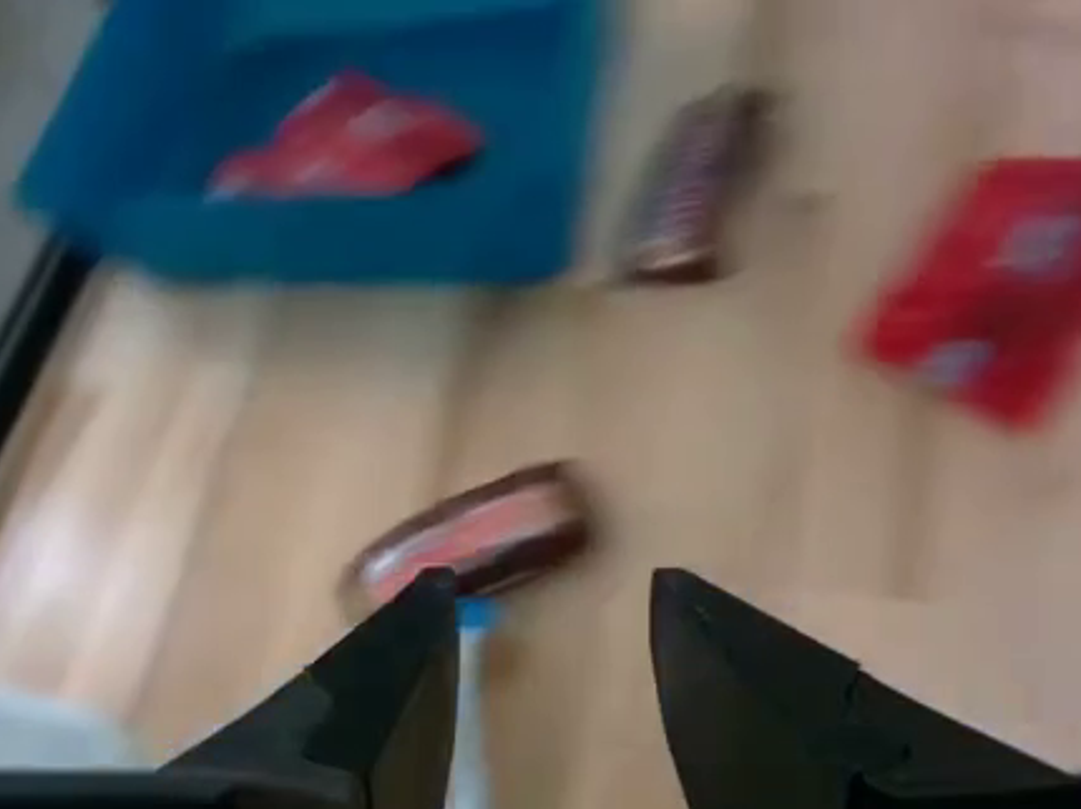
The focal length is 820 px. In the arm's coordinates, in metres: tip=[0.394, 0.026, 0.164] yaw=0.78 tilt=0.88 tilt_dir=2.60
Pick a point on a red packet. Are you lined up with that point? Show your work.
Red packet: pixel (1059, 224)
Where the gripper would land, going straight down: (672, 766)
Error right in the image: about 0.150 m
Error up in the image: about 0.165 m
Image right, in the arm's axes = (cos(yaw), sin(yaw)) = (cos(0.78), sin(0.78)) = (0.711, 0.703)
Image up, in the arm's axes = (-sin(yaw), cos(yaw)) = (-0.703, 0.711)
Move = error right * image right + error up * image up = 0.150 * (0.711, 0.703) + 0.165 * (-0.703, 0.711) = (-0.009, 0.223) m
Target = tip + move = (0.394, 0.026) + (-0.009, 0.223) = (0.385, 0.249) m
Distance to move = sqrt((-0.009)^2 + 0.223^2) = 0.223 m
Lined up (within 0.02 m)? 0.223 >= 0.02, so no
